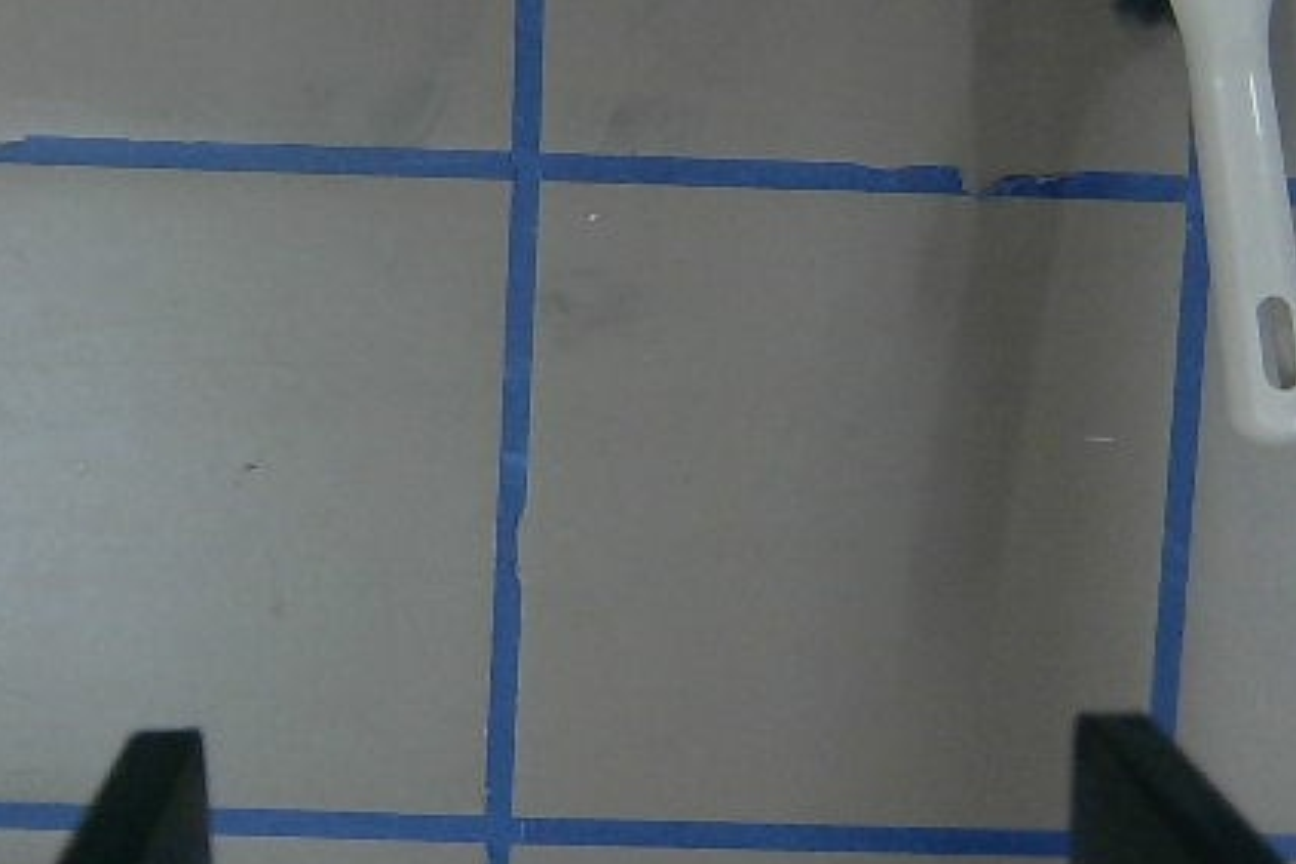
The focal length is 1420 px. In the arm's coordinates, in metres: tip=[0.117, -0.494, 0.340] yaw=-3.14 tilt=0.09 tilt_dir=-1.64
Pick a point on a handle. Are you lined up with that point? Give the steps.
Handle: pixel (1239, 154)
Where the gripper would land: (560, 400)
Error right in the image: about 0.214 m
Error up in the image: about 0.082 m
Image right, in the arm's axes = (cos(yaw), sin(yaw)) = (cos(-3.14), sin(-3.14)) = (-1.000, -0.002)
Image up, in the arm's axes = (-sin(yaw), cos(yaw)) = (0.002, -1.000)
Move = error right * image right + error up * image up = 0.214 * (-1.000, -0.002) + 0.082 * (0.002, -1.000) = (-0.214, -0.082) m
Goal = tip + move = (0.117, -0.494) + (-0.214, -0.082) = (-0.097, -0.576) m
Distance to move = sqrt((-0.214)^2 + (-0.082)^2) = 0.229 m
Lined up (within 0.02 m)? 0.229 >= 0.02, so no
